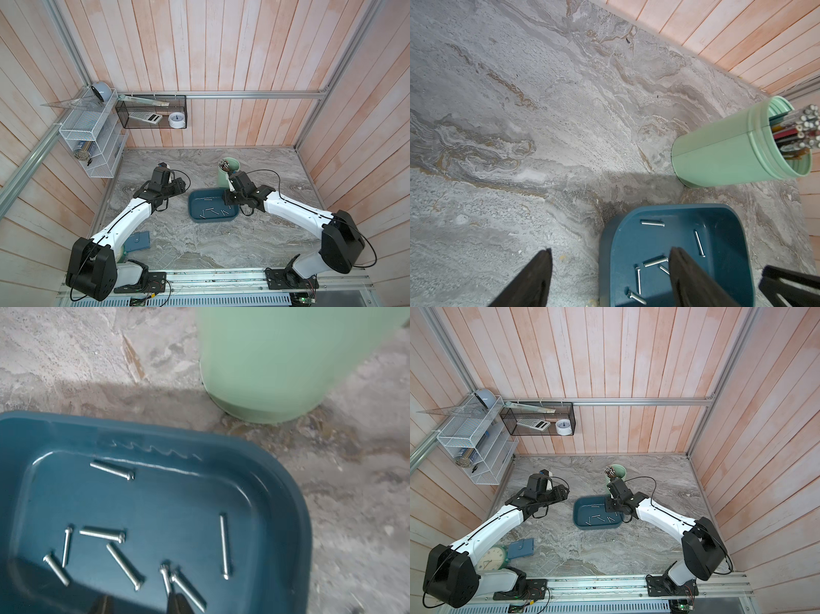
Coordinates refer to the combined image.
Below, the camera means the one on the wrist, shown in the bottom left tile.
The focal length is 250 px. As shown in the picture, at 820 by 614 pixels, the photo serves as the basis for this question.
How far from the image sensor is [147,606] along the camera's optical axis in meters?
0.20

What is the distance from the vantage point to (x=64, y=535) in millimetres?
207

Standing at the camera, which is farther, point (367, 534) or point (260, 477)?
point (367, 534)

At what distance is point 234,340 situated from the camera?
0.428 ft

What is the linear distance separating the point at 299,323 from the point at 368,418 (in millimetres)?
134

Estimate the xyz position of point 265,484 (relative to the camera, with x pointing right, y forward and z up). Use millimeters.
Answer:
(36, 172, -15)

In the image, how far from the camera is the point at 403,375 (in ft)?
0.71

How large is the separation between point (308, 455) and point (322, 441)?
0.01 meters

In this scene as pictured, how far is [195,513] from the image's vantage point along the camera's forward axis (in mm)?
207

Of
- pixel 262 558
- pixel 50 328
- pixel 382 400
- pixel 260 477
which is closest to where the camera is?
pixel 260 477

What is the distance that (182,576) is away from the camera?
7.89 inches

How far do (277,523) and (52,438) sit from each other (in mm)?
194

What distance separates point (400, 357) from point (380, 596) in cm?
15.6

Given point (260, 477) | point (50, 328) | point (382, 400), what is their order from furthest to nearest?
point (50, 328), point (382, 400), point (260, 477)

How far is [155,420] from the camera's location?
0.729 ft

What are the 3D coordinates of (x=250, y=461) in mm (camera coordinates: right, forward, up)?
(24, 155, -1)

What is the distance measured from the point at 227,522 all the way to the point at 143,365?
0.501 ft

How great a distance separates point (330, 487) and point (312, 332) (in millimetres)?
126

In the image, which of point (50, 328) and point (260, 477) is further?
point (50, 328)

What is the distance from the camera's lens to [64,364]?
0.775 ft

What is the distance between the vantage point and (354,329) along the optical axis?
0.365 ft

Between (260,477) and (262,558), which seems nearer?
(260,477)

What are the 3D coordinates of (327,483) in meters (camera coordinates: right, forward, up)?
(0.085, 0.209, -0.016)
